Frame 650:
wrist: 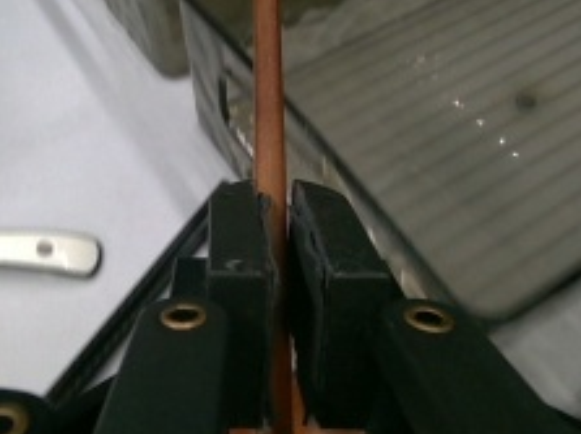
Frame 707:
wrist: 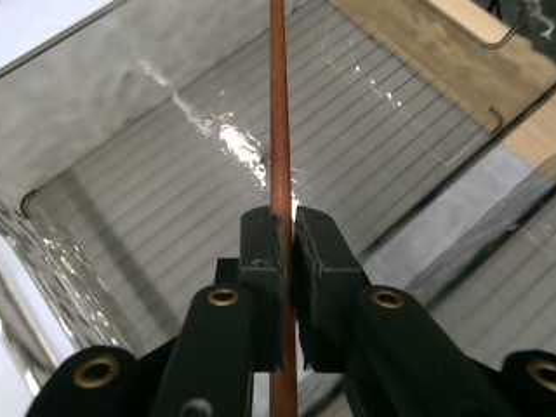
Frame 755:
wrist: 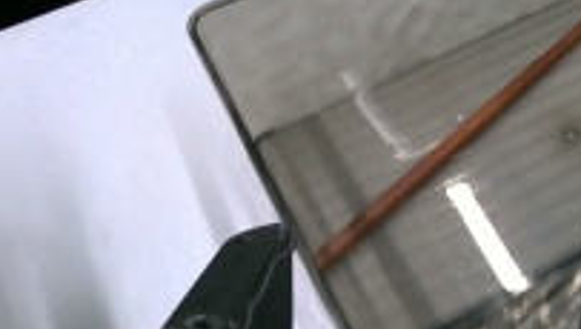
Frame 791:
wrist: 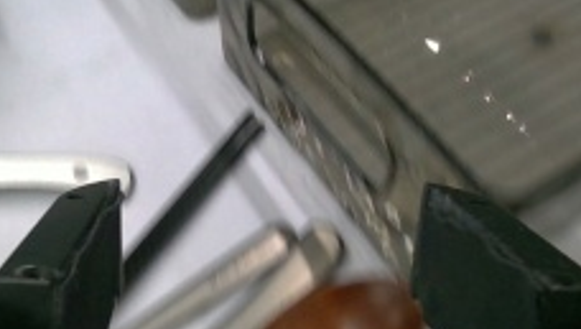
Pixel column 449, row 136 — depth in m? 0.240
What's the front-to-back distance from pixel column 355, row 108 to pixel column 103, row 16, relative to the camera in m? 0.108
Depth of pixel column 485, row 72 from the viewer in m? 0.260
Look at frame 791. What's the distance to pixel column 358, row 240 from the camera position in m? 0.210
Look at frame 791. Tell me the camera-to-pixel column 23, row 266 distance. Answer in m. 0.065
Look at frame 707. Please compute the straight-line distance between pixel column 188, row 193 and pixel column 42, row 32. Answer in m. 0.167
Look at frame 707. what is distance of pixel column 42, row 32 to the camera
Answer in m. 0.250
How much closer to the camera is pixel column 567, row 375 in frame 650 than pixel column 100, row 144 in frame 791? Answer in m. 0.033
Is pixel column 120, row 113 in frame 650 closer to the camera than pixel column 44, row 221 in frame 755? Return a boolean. true
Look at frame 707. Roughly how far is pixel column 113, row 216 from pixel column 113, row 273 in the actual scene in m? 0.033
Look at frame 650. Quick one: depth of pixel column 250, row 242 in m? 0.080
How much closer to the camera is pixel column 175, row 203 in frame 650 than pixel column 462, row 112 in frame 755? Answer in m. 0.053
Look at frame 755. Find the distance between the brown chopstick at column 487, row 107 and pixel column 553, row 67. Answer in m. 0.042
